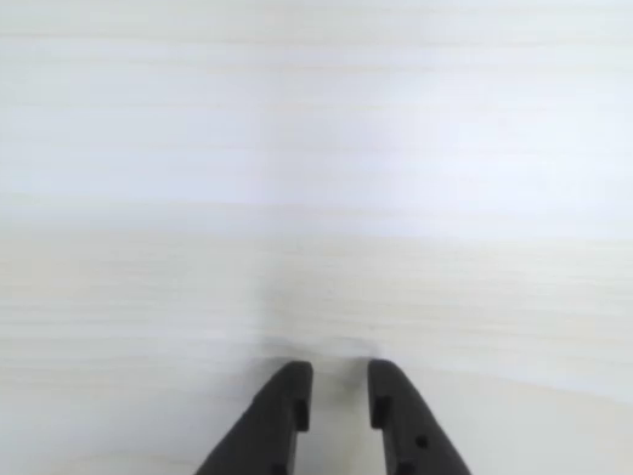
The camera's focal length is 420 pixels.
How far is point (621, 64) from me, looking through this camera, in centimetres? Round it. 14 centimeters
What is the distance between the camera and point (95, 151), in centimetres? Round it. 13 centimeters
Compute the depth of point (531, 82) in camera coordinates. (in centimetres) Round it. 14 centimeters
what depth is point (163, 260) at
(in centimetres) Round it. 13 centimeters
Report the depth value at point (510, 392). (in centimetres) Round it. 14 centimeters
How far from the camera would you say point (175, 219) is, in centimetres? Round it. 13 centimeters
